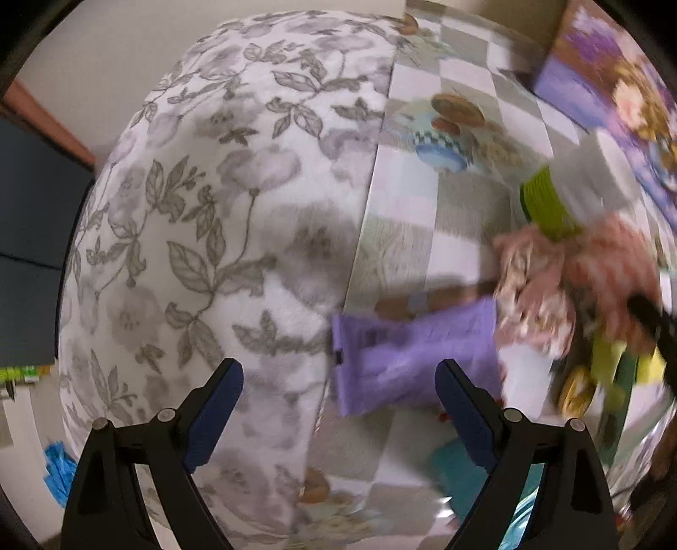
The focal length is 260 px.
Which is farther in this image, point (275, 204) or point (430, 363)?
point (275, 204)

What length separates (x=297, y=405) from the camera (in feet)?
0.52

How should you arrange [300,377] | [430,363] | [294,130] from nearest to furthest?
[430,363] → [300,377] → [294,130]

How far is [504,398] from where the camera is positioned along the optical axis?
0.497ft

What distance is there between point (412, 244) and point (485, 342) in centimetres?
7.9

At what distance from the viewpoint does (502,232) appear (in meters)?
0.17

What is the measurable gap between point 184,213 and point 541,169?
270 mm

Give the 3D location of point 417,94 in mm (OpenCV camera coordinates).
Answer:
(74, -180, 181)

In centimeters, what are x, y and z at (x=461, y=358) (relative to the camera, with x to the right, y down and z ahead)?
(7.2, 4.0, 13.5)

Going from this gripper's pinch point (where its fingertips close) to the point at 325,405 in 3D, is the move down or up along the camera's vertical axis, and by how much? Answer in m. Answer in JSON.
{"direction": "down", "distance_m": 0.040}

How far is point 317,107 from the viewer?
18.1cm

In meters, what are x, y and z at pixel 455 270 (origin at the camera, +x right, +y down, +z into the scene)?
(0.080, -0.013, 0.163)

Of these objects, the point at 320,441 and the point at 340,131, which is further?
the point at 340,131

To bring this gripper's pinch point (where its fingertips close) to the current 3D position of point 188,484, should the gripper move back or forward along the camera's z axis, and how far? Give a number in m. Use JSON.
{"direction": "back", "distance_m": 0.088}

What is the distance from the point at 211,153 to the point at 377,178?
141mm

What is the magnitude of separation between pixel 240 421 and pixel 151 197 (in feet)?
0.66

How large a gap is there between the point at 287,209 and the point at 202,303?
9.0 centimetres

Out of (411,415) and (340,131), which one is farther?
(340,131)

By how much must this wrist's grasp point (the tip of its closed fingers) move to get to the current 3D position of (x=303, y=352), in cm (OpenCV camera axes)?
(-2.1, 0.4, 3.0)

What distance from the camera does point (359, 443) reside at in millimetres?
153

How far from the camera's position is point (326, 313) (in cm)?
16.3

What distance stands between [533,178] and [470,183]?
0.171ft

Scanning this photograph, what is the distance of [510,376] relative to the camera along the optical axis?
0.504 ft

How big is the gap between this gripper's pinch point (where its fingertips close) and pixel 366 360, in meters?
0.02

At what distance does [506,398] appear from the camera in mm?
152

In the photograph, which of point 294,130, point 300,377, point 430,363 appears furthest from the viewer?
point 294,130

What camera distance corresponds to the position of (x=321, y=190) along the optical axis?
17.2 centimetres
